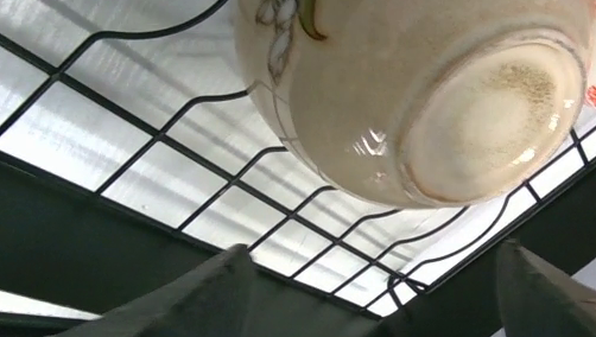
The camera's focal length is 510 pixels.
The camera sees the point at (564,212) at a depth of 0.297 meters.
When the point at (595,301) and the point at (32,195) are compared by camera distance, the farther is the point at (32,195).
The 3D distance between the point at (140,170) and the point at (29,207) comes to 0.041 meters.
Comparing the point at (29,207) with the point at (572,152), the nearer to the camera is the point at (29,207).
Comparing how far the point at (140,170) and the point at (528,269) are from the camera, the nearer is the point at (528,269).
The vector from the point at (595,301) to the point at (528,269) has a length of 0.023 meters.
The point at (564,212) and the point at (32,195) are 0.279 meters apart.
